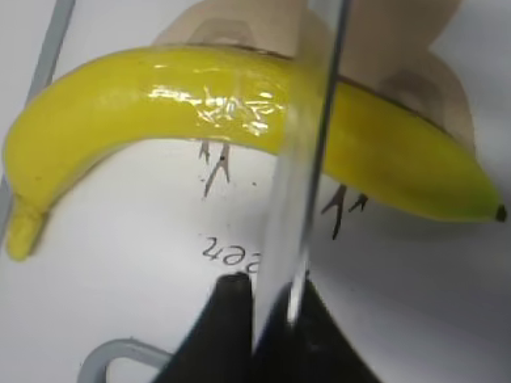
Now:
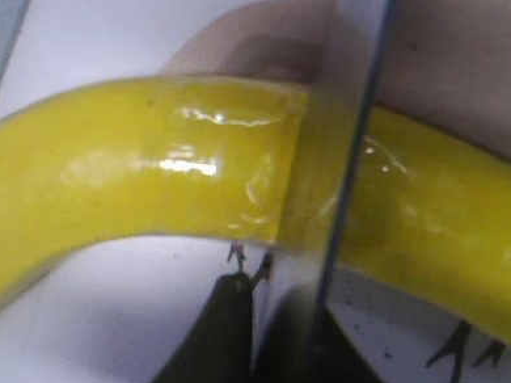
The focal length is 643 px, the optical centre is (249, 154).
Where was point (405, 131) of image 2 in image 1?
[286, 66]
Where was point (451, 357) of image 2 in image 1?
[335, 207]
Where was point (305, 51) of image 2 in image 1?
[240, 26]
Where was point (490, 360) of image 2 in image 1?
[359, 207]
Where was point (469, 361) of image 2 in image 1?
[346, 208]
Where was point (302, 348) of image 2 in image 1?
on the gripper
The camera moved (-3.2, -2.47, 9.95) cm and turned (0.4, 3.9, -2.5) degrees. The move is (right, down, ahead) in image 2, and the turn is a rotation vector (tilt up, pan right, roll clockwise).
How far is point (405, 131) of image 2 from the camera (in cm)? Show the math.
Same point in image 1: (286, 66)
Lens distortion: small
Without the rotation = (286, 66) rotated by (-0.4, -3.9, 2.5) degrees = (246, 71)
Parallax in x = 246 - 405 = -159 px
Pixels from centre = 246 - 249 = -3 px
Depth = (focal length · move right - pixels from centre · move ahead) / parallax = (643 · (-3.2) - (-3) · 9.95) / (-159) = (-2057.6 - (-29.85)) / (-159) = -2027.75 / (-159) = 12.8 cm
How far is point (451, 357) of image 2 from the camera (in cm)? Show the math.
Same point in image 1: (335, 207)
Lens distortion: small
Without the rotation = (335, 207) rotated by (-0.4, -3.9, 2.5) degrees = (288, 214)
Parallax in x = 288 - 451 = -163 px
Pixels from centre = 288 - 249 = 39 px
Depth = (focal length · move right - pixels from centre · move ahead) / parallax = (643 · (-3.2) - 39 · 9.95) / (-163) = (-2057.6 - 388.05) / (-163) = -2445.65 / (-163) = 15.0 cm
